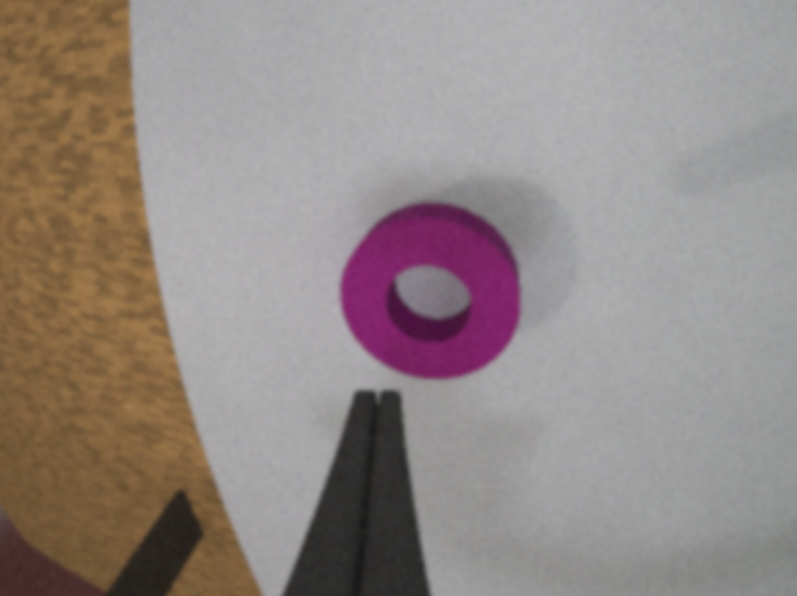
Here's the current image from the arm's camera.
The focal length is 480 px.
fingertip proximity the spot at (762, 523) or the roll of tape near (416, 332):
The roll of tape near (416, 332)
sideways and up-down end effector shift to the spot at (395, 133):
Right: 0.2 cm; up: 5.7 cm
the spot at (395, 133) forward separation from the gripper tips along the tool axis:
8.0 cm
